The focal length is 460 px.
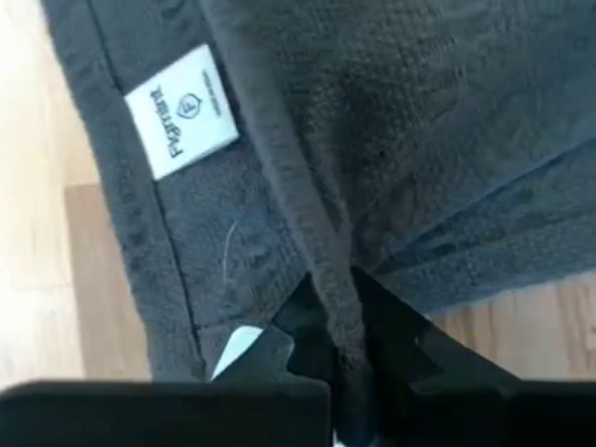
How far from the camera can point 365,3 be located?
117 millimetres

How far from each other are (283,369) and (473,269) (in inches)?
2.59

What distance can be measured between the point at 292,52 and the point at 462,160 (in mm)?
51

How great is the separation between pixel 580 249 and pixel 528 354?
2.8cm

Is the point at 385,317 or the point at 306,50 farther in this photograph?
the point at 306,50

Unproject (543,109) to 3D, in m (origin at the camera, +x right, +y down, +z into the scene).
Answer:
(0.057, -0.027, 0.107)

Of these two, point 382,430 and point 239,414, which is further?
point 382,430

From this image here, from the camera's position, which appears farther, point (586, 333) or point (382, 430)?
point (586, 333)

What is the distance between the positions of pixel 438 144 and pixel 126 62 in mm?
91

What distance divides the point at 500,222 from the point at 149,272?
9.3cm

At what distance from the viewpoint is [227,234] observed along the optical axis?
0.12 metres

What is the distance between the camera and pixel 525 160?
10.7 cm

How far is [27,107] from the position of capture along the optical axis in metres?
0.14

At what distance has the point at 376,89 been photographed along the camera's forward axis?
11.6cm

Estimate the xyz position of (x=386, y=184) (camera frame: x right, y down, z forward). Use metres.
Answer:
(0.022, -0.009, 0.114)

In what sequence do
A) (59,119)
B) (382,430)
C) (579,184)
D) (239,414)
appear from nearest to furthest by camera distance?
1. (239,414)
2. (382,430)
3. (579,184)
4. (59,119)

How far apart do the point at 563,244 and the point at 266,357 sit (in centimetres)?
8.0

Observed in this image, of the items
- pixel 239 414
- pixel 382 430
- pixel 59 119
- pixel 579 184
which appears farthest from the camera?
pixel 59 119

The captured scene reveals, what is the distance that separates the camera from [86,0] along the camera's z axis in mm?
136

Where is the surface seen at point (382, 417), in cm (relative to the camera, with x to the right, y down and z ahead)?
(1.3, 3.0, 7.2)

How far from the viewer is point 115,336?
5.26 inches

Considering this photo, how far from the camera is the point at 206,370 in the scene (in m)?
0.12

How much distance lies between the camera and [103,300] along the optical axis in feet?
0.44
